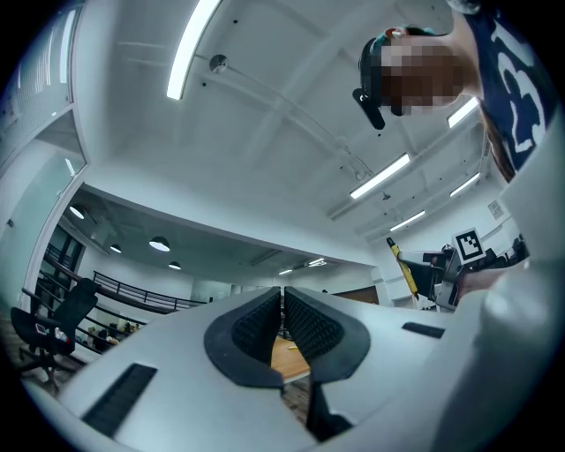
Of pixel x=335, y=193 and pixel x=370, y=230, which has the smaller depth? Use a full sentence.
Comparing pixel x=335, y=193 with pixel x=370, y=230, the nearer to the camera is pixel x=335, y=193.

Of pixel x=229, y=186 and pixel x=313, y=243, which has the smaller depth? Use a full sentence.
Comparing pixel x=229, y=186 with pixel x=313, y=243, the nearer to the camera is pixel x=229, y=186.

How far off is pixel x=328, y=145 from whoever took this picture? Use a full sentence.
The estimated depth of pixel x=328, y=145 from the camera is 2.34 m.

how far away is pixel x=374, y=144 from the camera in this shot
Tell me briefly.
The image puts pixel x=374, y=144 at a depth of 2.24 m.

